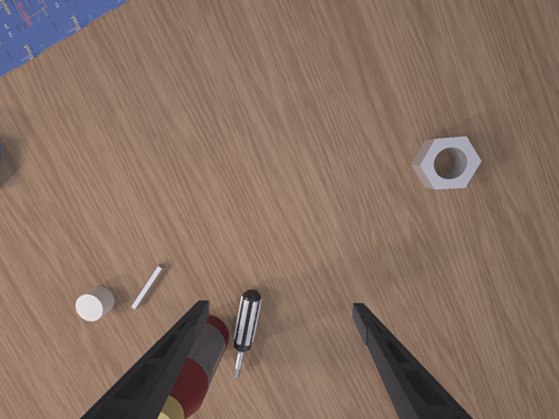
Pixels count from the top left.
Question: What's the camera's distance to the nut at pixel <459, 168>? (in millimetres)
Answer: around 236 millimeters

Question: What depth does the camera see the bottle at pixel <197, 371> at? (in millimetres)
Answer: around 224 millimeters

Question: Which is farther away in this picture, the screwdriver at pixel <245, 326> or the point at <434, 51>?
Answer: the screwdriver at pixel <245, 326>

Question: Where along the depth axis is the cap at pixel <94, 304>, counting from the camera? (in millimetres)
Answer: around 281 millimeters

